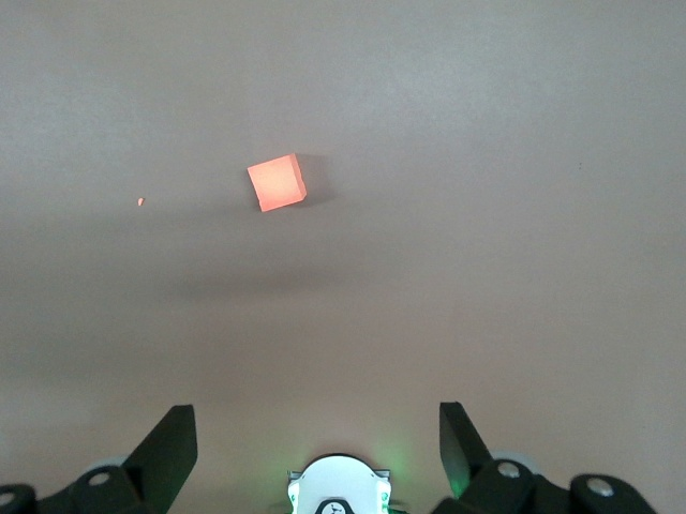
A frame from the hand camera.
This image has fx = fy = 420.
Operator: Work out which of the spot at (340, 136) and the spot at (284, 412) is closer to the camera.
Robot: spot at (340, 136)
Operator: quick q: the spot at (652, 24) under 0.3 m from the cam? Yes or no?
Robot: no
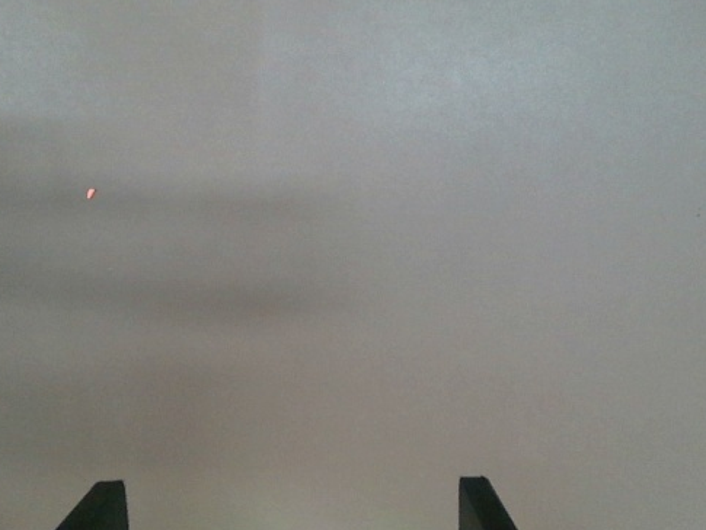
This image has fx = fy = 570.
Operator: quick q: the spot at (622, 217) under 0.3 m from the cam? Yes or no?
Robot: no
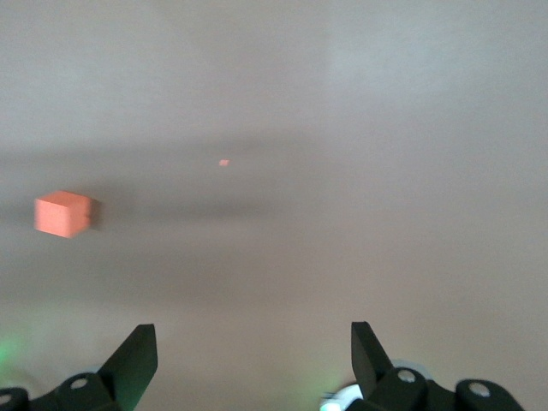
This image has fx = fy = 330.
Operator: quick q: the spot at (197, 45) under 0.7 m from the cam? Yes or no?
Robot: yes
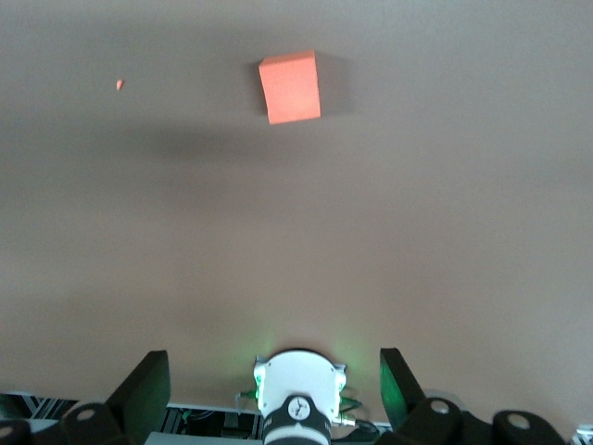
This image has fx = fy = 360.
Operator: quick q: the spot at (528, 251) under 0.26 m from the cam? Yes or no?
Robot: no
